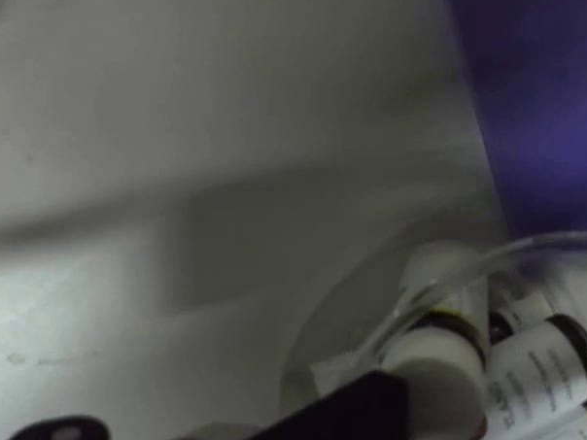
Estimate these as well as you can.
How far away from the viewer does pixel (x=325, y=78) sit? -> About 19.7 cm.
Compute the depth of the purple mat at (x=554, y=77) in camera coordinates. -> About 20.9 cm.
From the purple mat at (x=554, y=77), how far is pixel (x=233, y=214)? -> About 10.4 cm.
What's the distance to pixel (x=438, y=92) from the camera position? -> About 20.3 cm.
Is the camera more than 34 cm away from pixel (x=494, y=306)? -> No.
